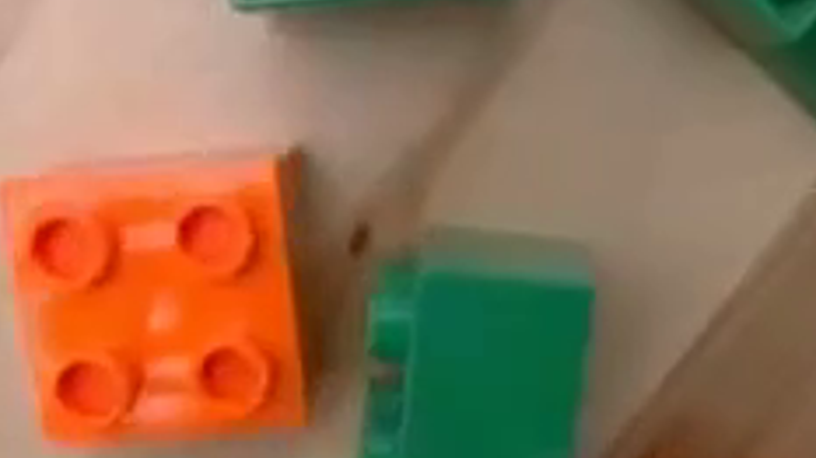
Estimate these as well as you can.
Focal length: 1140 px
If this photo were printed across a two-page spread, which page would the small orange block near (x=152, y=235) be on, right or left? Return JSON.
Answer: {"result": "left"}
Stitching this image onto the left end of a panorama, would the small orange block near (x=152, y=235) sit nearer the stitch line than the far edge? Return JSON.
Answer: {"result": "no"}
